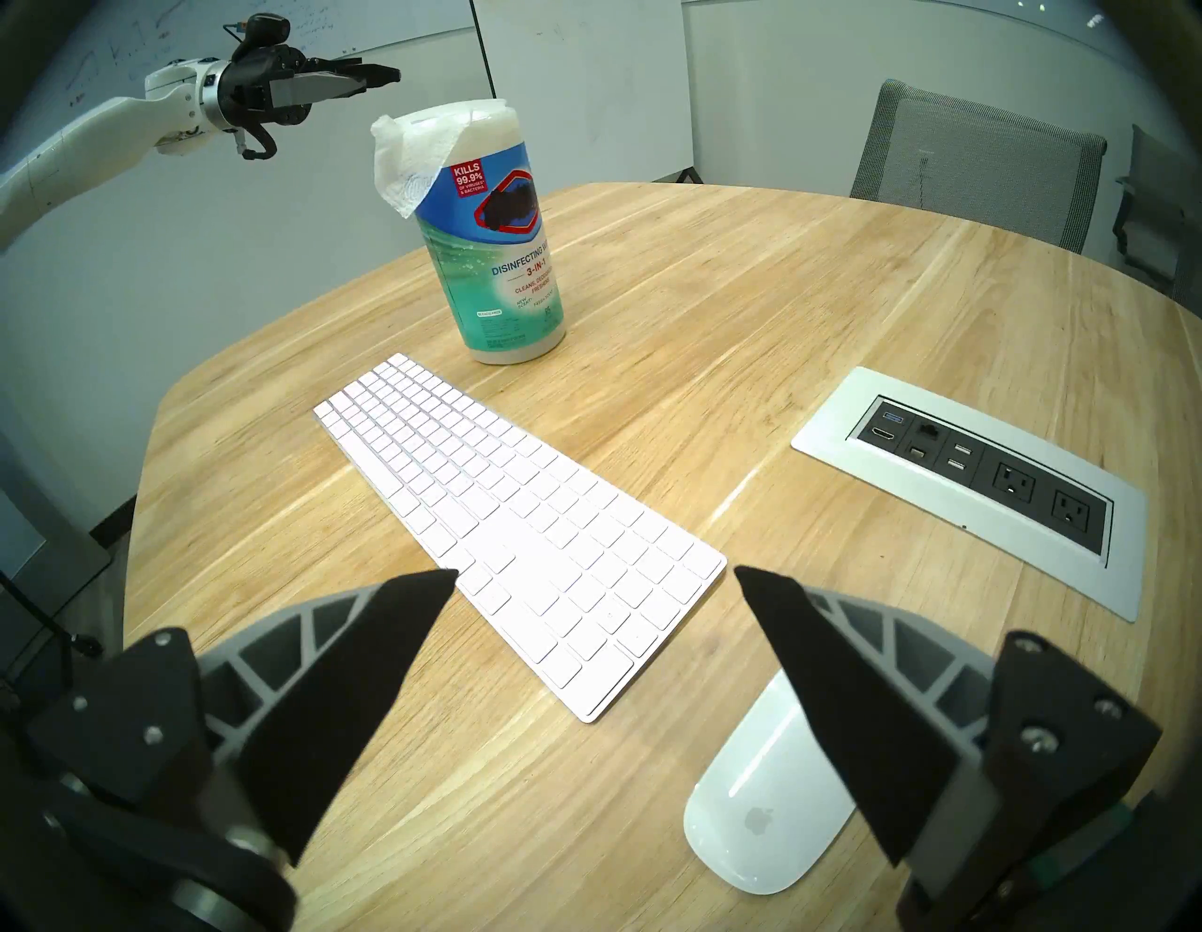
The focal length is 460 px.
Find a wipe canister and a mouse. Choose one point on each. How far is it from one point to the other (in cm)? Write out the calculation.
Wipe canister: pixel (452, 166), depth ≈ 32.1 cm
Mouse: pixel (770, 803), depth ≈ 16.2 cm
Gap across the image ≈ 39.8 cm
Depth gap = 32.1 − 16.2 = 15.9 cm
Total distance = √(gap across the image² + depth gap²) = √(39.8² + 15.9²) = 42.9 cm
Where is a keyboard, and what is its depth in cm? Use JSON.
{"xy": [578, 574], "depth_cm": 26.3}
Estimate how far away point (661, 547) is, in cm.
26.6
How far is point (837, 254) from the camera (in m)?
0.527
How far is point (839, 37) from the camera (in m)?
1.654
